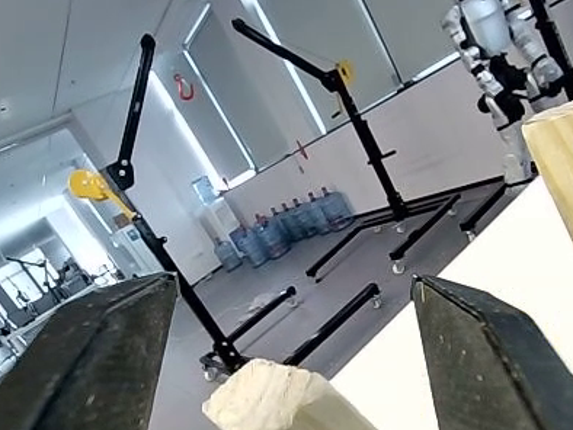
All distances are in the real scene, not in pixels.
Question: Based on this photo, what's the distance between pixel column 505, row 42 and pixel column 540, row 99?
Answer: 33cm

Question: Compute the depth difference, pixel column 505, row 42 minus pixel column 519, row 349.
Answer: 191cm

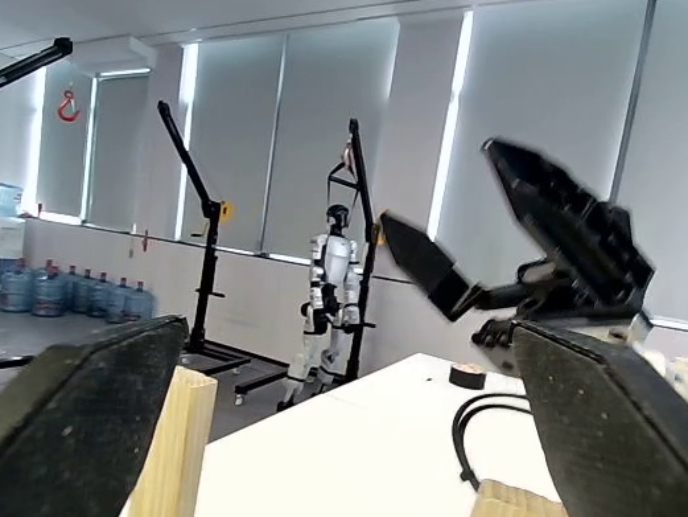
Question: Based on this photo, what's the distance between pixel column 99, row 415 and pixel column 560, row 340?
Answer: 8cm

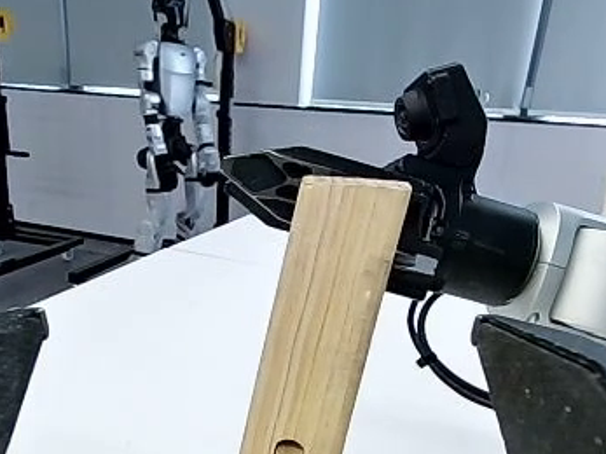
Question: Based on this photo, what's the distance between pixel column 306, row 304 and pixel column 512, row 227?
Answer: 16cm

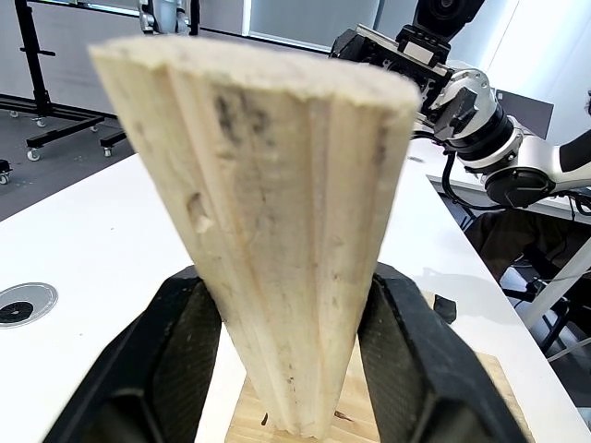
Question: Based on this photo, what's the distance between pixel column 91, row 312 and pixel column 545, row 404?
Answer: 45cm

